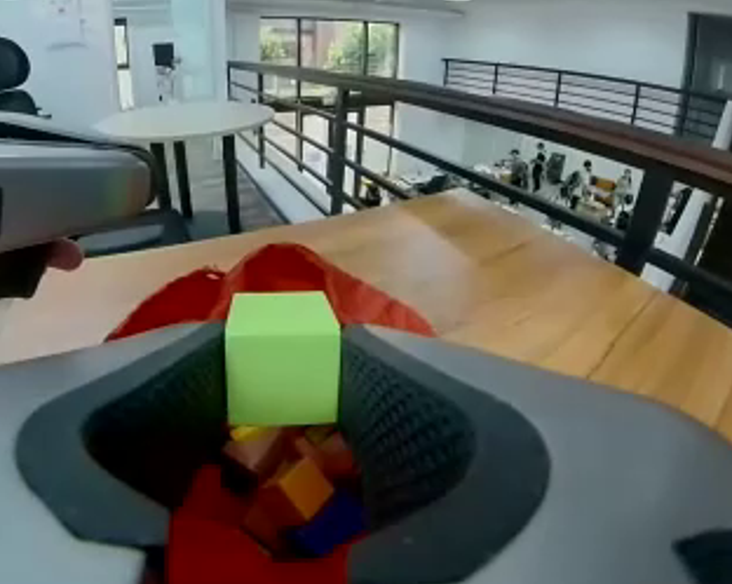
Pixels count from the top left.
**Question:** Need to know if point <597, 12> is further from the camera than point <24, 308>.
**Answer:** yes

**Question:** Of point <540, 26> and point <219, 87>, which one is farther from the camera? Reply in plain English.
**Answer:** Point <540, 26>, it's more distant.

**Question:** What's the distance from my viewpoint to point <310, 3>? Reply in plain English.
**Answer:** It's about 15.7 ft away.

**Question:** Depth of point <496, 261> from the viewer? Reply in plain English.
**Answer:** That's 2.2 ft.

**Question:** distance from camera to point <3, 118>? Reply in plain English.
**Answer:** Depth: 0.3 ft.

**Question:** Using depth, how far is point <24, 308> from point <540, 26>? Reply in plain English.
**Answer:** 24.6 ft

**Question:** Let me check the distance from point <310, 3> to point <219, 87>. Reply in plain English.
**Answer:** Close to 12.0 ft.

**Question:** Find the distance between point <3, 118> and point <597, 12>. Reply in plain English.
**Answer:** Roughly 23.3 ft in a straight line.

